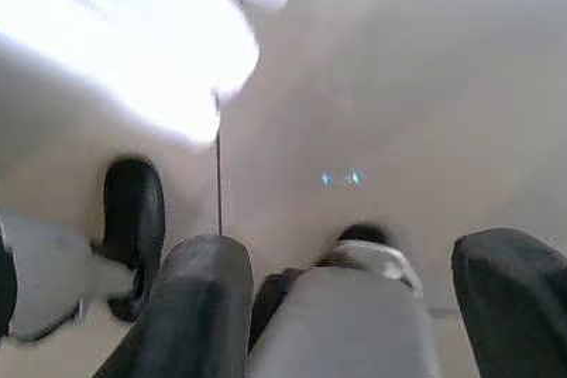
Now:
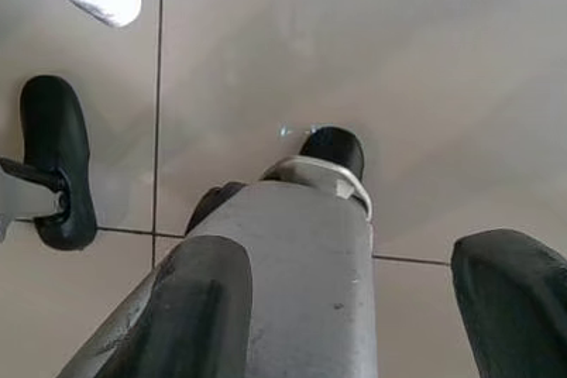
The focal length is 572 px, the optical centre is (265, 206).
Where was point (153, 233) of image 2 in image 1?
hidden
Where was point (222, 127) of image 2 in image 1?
[281, 192]
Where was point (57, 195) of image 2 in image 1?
[133, 273]
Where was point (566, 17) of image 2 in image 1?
out of view
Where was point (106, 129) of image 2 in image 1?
[169, 199]
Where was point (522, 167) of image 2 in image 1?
out of view
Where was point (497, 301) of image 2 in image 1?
on the gripper
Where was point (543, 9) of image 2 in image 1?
out of view
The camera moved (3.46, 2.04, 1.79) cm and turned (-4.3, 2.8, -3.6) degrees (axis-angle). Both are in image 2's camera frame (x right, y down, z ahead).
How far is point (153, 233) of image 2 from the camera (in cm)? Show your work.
Same point in image 1: hidden, so can't triangulate
Depth ≈ 62.9 cm
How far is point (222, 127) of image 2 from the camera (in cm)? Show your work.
Same point in image 1: (281, 192)
Lens distortion: small
With the camera's turn undone = (281, 192) rotated by (4.3, -2.8, 3.6) degrees = (255, 149)
Disparity in x = 255 - 222 = 33 px
Pixels from centre = 255 - 265 = -10 px
Depth = (focal length * move right - pixels from centre * move ahead) / disparity = (572 * 3.46 - (-10) * 1.79) / 33 = (1979.12 - (-17.9)) / 33 = 1997.02 / 33 = 60.5 cm
